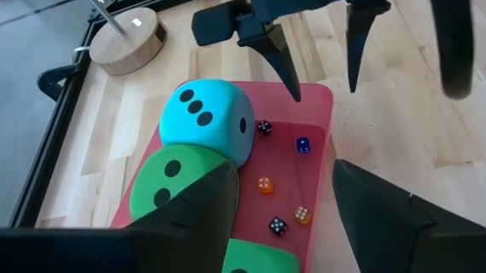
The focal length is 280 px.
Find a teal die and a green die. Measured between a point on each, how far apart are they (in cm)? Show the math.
Teal die: at (206, 119), depth ≈ 27.4 cm
Green die: at (178, 164), depth ≈ 25.4 cm
Difference in the image plane ≈ 4.7 cm
Depth difference = 27.4 - 25.4 = 2.0 cm
Total distance = √(difference in the image plane² + depth difference²) = √(4.7² + 2.0²) = 5.1 cm
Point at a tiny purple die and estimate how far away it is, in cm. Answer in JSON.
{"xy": [304, 143], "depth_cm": 31.4}
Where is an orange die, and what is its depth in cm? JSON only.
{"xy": [265, 182], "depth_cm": 29.9}
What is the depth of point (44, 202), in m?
0.381
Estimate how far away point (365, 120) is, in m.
0.316
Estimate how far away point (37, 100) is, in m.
2.138
